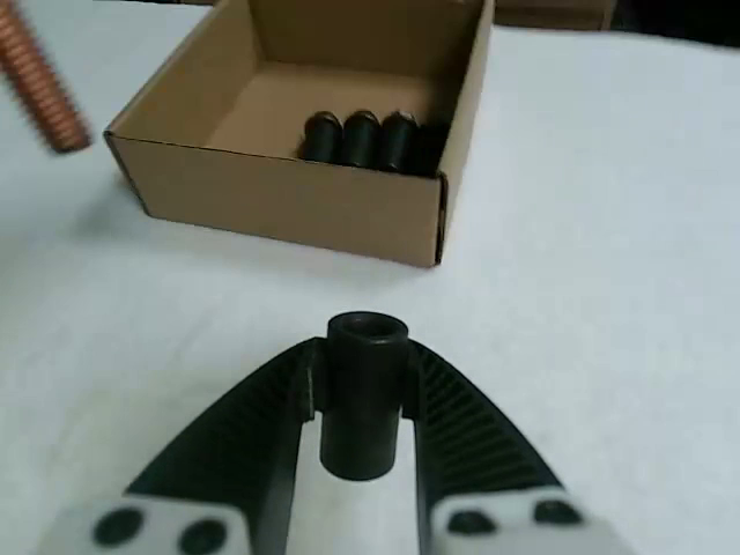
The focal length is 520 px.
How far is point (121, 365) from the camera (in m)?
0.22
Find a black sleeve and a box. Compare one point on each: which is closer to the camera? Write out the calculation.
Black sleeve: at (364, 392), depth ≈ 12.6 cm
Box: at (290, 197), depth ≈ 23.3 cm
Depths: 12.6 < 23.3
Answer: black sleeve
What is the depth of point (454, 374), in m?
0.12
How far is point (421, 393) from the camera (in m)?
0.11
